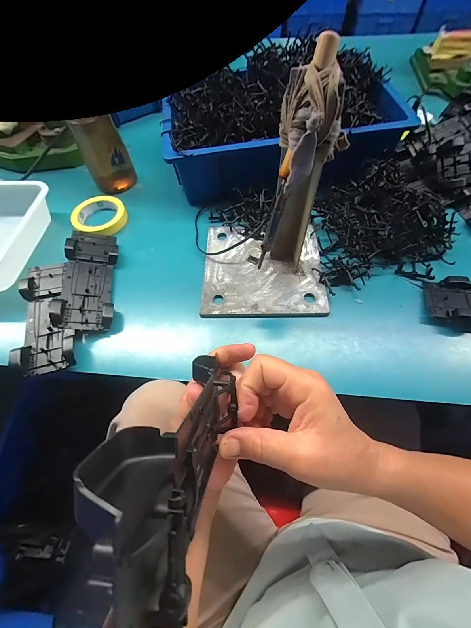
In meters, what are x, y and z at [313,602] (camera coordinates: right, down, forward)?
(0.064, 0.236, 0.222)

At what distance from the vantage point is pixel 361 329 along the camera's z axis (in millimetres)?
402

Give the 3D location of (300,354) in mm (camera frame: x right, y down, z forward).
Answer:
(92, 58, 385)

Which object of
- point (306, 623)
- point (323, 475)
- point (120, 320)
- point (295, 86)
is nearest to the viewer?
point (323, 475)

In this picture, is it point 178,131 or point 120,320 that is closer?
point 120,320

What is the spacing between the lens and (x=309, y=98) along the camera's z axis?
0.25 m

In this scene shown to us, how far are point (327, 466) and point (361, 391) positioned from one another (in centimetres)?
20.7

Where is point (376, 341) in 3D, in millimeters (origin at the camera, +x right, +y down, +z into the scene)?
(203, 40, 391)

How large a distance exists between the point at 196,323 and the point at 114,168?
0.38m

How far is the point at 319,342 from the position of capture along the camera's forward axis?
0.39 meters

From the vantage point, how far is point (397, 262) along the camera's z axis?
0.44 m

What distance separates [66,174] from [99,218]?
201 mm

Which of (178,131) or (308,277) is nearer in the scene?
(308,277)

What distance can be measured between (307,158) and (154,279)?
307 millimetres

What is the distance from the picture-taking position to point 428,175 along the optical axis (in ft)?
1.65

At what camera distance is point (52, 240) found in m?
0.55

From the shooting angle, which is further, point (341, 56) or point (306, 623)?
point (341, 56)

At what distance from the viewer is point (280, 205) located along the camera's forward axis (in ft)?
1.01

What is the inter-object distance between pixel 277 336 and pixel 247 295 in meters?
0.08

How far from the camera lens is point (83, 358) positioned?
394 millimetres

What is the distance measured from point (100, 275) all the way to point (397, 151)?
0.61 meters

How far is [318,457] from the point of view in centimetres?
17.6

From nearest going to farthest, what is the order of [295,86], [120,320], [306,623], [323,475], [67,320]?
[323,475] < [306,623] < [295,86] < [67,320] < [120,320]
